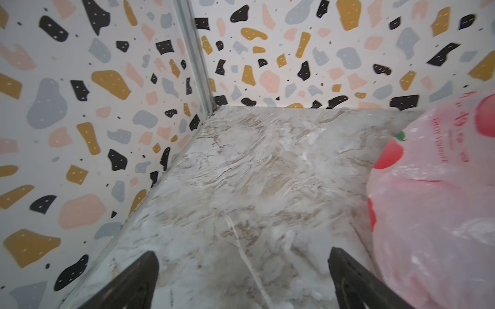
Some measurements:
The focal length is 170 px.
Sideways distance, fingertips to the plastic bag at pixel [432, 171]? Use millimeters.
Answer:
Right by 206 mm.
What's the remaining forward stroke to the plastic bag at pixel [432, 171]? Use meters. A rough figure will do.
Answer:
0.10 m.
